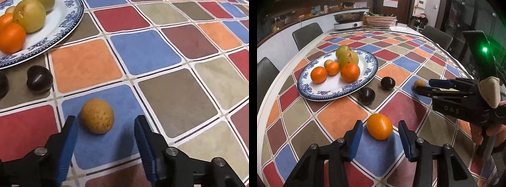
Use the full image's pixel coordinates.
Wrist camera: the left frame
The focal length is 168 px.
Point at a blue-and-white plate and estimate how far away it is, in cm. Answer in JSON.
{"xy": [60, 36], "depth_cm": 19.4}
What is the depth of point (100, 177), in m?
0.11
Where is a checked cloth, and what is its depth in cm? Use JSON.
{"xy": [184, 39], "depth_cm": 21.2}
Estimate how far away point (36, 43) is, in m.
0.20
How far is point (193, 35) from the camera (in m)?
0.22
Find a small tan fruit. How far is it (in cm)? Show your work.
Pixel: (97, 116)
Endpoints: (84, 103), (110, 129)
Size in the image = sqrt((110 - 84)**2 + (129 - 103)**2) = 37 px
True size ~ 2.8 cm
Depth = focal length * true size / size in the image = 168 * 2.8 / 37 = 12.7 cm
